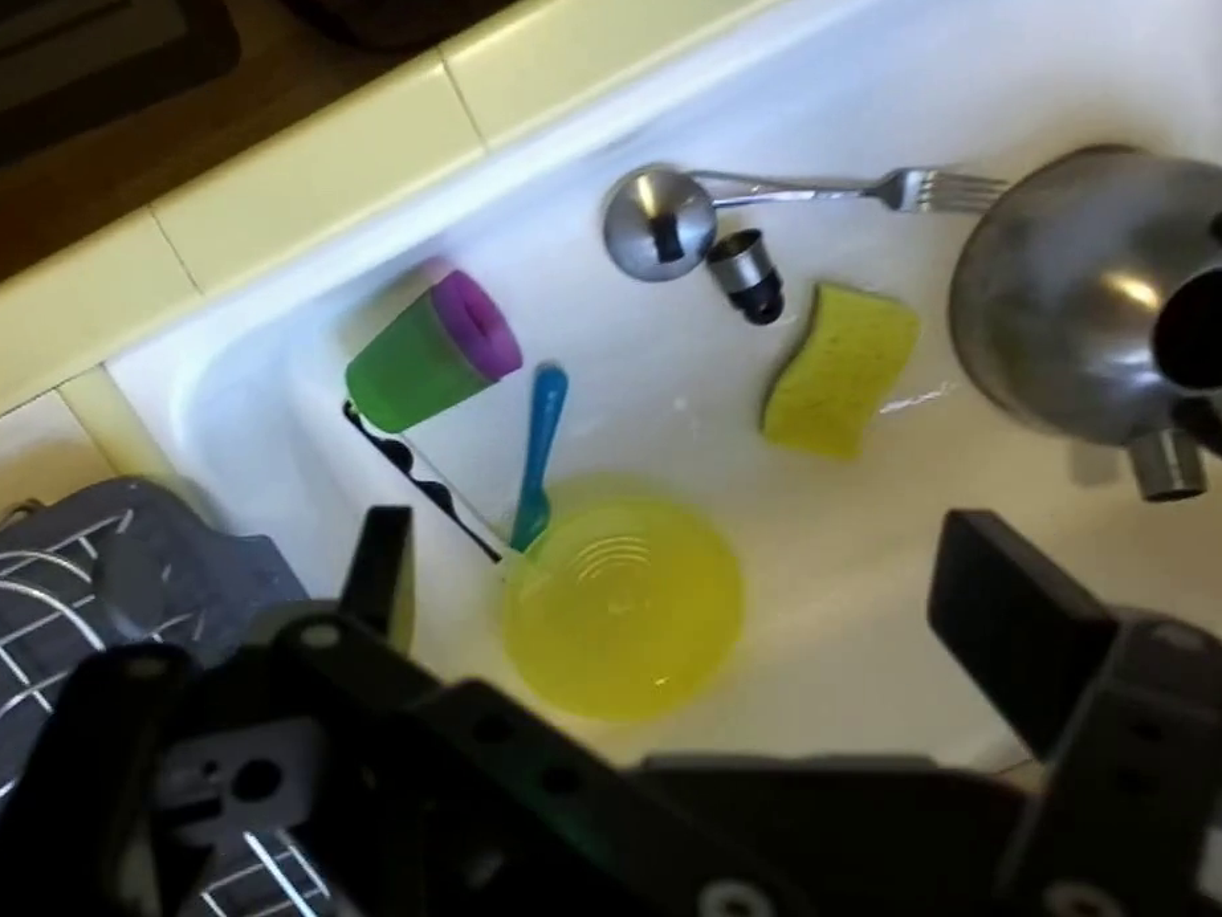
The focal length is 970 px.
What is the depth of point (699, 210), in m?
0.618
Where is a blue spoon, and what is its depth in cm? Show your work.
Position in the image: (549, 375)
Edge pixels: (526, 549), (554, 365)
Span in pixels = sqrt((554 - 526)^2 + (549 - 365)^2) = 186 px
Real span ≈ 14.2 cm
Depth = focal length * real span / span in pixels = 970 * 14.2 / 186 = 74.1 cm
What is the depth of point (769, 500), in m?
0.723
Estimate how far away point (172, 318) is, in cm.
48.4
